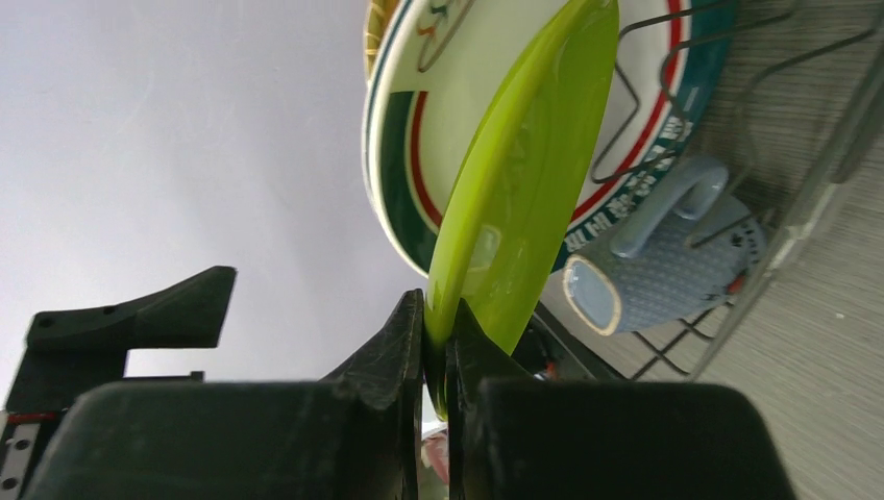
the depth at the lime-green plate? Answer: 5.4 inches
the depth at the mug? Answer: 8.6 inches
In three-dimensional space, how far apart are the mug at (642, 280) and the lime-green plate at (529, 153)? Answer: 4.6 inches
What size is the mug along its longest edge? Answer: 4.0 inches
